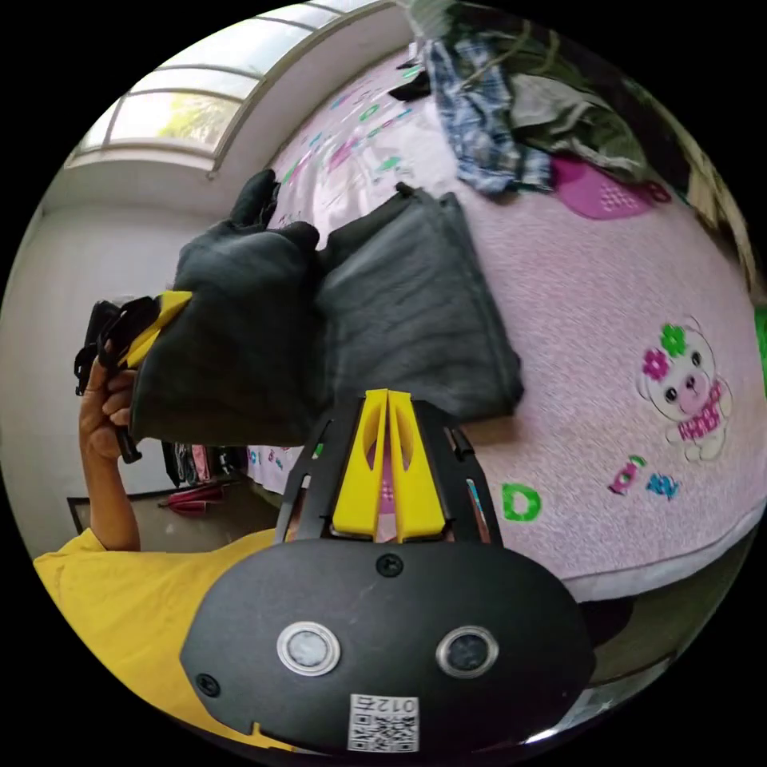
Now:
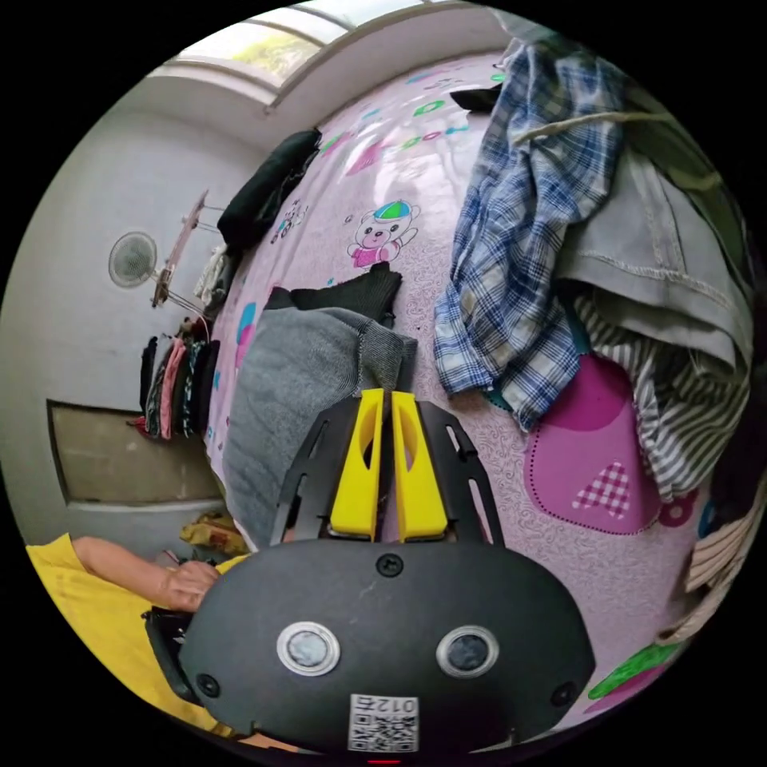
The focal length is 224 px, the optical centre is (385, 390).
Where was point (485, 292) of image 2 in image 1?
[483, 142]
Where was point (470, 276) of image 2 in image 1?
[472, 142]
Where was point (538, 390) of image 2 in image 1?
[540, 169]
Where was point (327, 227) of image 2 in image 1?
[333, 202]
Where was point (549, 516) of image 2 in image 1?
[605, 221]
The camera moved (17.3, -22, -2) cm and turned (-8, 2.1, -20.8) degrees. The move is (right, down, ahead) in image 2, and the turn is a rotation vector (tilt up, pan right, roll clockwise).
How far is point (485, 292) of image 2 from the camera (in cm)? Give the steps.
In image 1: (483, 142)
Lens distortion: too large to triangulate
Depth ≈ 15.6 cm
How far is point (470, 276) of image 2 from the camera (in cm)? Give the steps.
In image 1: (472, 142)
Lens distortion: too large to triangulate
Depth ≈ 16.4 cm
